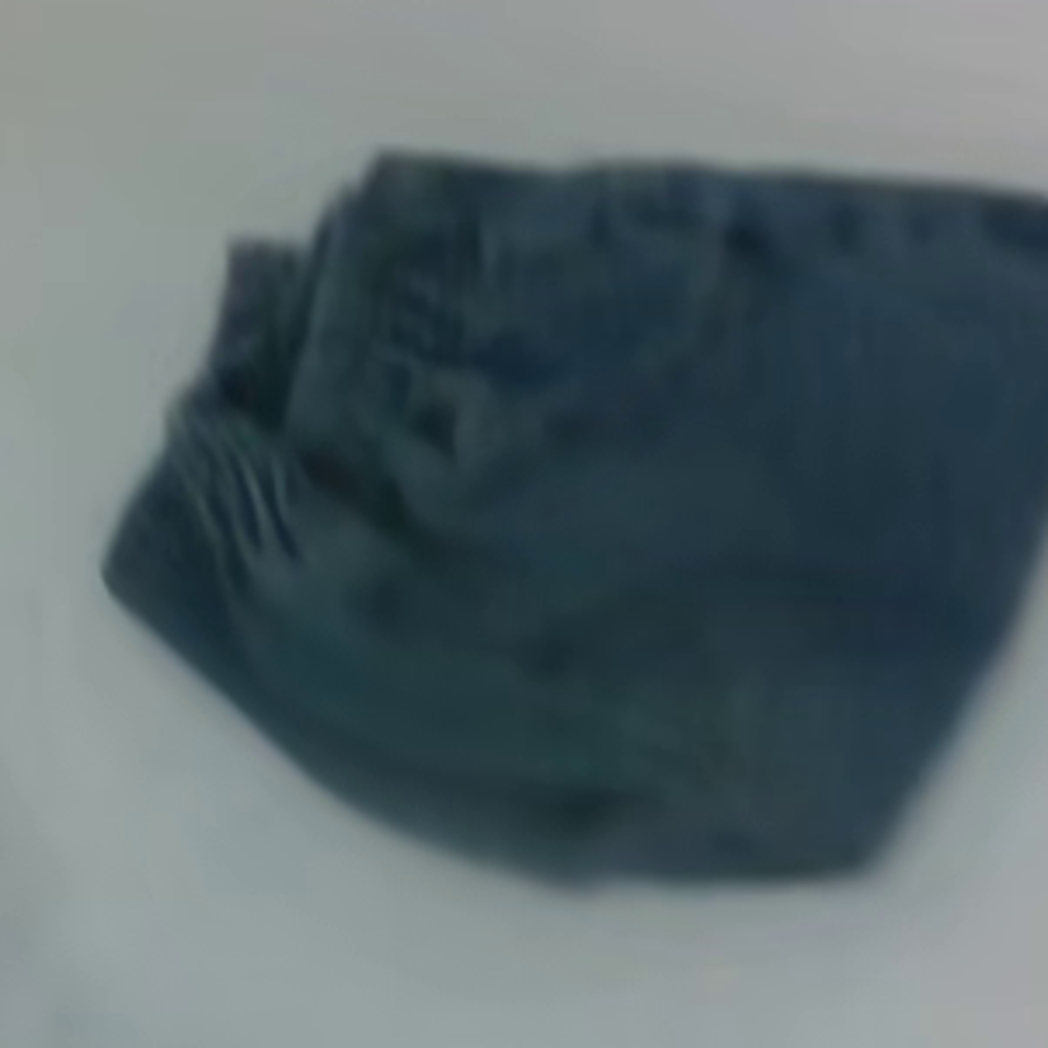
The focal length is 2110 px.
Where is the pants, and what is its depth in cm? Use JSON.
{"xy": [649, 513], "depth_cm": 59.3}
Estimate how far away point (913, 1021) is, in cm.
56.3
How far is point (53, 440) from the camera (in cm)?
71.4
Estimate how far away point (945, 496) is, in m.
0.580
